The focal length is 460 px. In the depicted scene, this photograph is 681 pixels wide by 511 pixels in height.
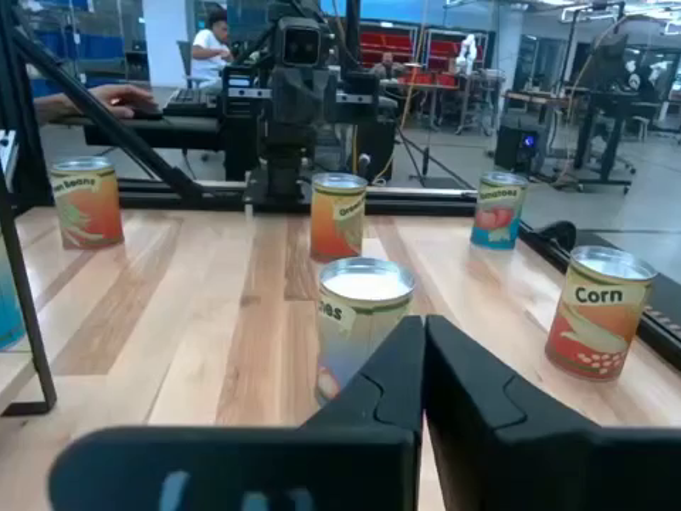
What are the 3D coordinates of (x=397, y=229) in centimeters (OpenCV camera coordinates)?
(9.1, -4.1, 71.4)

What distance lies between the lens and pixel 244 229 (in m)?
0.677

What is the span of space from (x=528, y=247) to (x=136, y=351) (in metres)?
0.534

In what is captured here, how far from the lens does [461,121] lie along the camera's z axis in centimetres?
464.1

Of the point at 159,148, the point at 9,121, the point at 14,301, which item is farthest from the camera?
the point at 159,148

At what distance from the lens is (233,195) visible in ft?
2.474

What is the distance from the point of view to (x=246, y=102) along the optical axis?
56.0 cm

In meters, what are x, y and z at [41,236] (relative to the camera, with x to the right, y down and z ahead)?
(-0.377, -0.024, 0.615)

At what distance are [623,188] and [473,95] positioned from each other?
5.905 ft

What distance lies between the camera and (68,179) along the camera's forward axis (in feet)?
1.776

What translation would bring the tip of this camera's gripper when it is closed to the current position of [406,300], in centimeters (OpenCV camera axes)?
(2.4, 1.1, 19.7)

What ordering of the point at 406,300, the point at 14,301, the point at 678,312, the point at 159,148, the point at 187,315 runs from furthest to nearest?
1. the point at 678,312
2. the point at 159,148
3. the point at 187,315
4. the point at 14,301
5. the point at 406,300

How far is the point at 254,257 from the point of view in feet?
1.929

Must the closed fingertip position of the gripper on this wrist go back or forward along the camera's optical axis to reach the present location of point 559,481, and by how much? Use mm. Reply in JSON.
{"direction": "back", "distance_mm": 65}

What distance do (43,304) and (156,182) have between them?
35.6 centimetres

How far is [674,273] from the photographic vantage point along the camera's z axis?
265.9 centimetres

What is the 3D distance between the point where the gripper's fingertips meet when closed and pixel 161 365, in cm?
32.5

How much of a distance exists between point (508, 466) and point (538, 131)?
490.9 centimetres

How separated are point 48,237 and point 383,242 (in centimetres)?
43.3

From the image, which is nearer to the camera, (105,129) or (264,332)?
(264,332)

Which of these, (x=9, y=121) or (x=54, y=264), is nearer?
(x=54, y=264)

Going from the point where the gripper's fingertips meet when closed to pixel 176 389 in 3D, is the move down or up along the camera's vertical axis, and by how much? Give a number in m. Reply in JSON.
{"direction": "down", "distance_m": 0.082}

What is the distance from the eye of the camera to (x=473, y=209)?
788 millimetres

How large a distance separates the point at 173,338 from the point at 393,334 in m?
0.365

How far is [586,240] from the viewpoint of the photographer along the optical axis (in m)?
3.083

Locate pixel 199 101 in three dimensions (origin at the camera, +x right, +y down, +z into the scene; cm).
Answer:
(-36.1, -39.8, 122.2)
